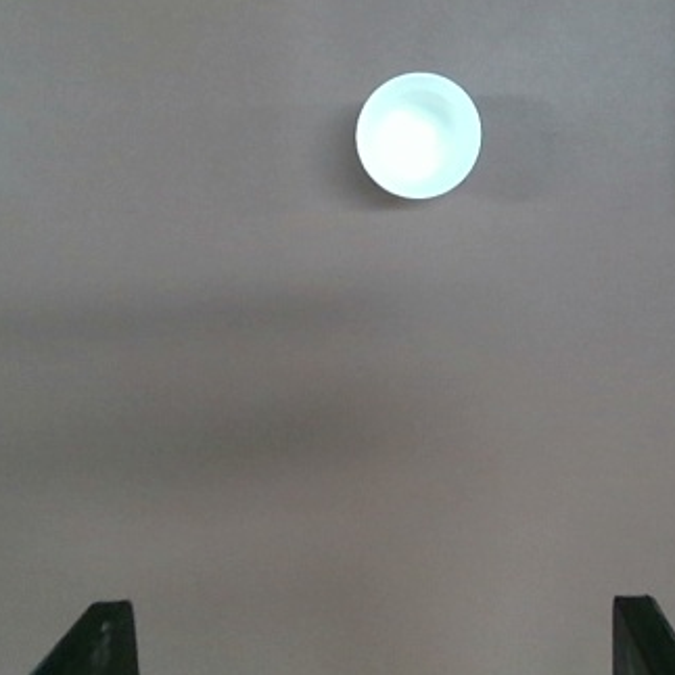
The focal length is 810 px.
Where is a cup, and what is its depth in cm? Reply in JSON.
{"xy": [416, 134], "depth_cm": 52.2}
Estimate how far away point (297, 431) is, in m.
0.615
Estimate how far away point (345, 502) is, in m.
0.626
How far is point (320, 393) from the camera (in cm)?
61.0
